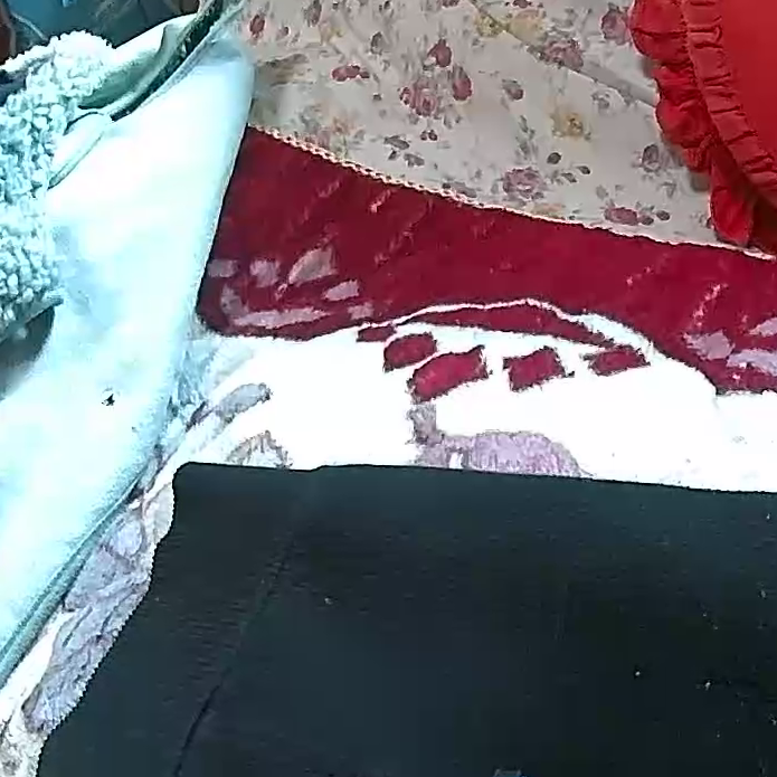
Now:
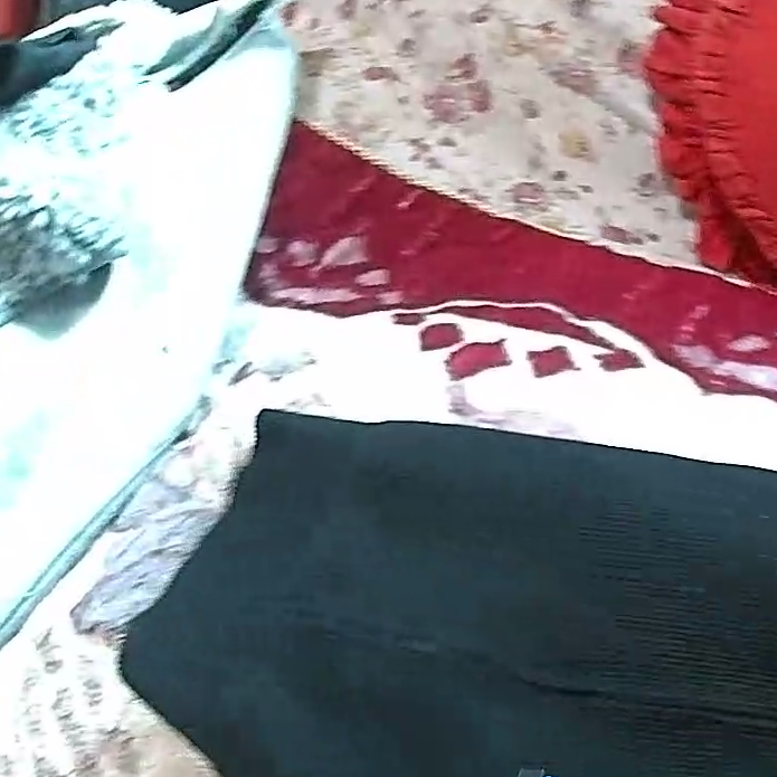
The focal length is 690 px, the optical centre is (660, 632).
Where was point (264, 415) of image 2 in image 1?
[184, 471]
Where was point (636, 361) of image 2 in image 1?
[638, 358]
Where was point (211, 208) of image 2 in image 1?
[156, 238]
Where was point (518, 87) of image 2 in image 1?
[498, 68]
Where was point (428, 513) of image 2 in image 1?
[355, 591]
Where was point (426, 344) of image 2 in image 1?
[391, 362]
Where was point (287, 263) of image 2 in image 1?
[249, 285]
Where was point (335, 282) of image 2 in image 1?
[301, 300]
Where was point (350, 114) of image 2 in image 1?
[318, 118]
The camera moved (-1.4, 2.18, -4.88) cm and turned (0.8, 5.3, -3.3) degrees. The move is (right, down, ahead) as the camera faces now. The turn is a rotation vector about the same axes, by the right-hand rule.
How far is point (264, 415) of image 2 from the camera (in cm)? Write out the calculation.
Same point in image 1: (184, 471)
Lens distortion: too large to triangulate
Depth ≈ 19.9 cm
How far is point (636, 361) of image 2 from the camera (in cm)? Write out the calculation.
Same point in image 1: (638, 358)
Lens distortion: too large to triangulate
Depth ≈ 27.9 cm
